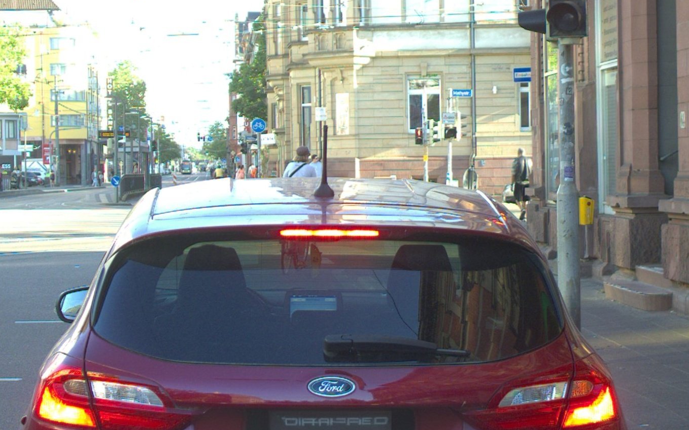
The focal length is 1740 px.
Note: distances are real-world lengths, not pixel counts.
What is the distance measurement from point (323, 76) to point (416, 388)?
65.3 meters

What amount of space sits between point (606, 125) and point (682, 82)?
2511mm

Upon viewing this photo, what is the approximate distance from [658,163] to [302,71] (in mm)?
60522

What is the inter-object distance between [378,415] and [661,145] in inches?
536

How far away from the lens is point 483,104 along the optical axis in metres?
62.5

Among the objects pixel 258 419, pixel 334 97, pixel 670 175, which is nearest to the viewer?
pixel 258 419

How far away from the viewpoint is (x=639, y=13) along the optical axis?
17687 millimetres

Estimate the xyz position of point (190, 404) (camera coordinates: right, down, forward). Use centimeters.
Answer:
(-37, 45, 418)

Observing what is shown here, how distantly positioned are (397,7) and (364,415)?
5906cm

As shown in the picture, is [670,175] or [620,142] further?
[620,142]

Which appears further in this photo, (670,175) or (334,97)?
(334,97)

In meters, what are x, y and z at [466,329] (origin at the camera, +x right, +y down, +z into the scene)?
(0.30, 0.28, 4.33)

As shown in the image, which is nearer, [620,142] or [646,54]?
[646,54]

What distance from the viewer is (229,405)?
4.16 m

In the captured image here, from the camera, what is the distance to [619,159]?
1980cm

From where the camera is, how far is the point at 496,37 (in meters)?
62.3

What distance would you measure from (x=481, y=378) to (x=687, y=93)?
1350cm

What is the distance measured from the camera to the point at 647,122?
57.5ft

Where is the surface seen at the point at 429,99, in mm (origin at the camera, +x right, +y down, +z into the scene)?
(3339, -4508, 68451)

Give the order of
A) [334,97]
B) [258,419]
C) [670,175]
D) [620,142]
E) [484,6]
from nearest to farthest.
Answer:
[258,419], [670,175], [620,142], [484,6], [334,97]

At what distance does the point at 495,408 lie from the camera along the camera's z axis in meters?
4.21

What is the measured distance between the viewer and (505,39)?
62308 mm

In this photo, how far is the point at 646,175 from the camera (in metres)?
17.5
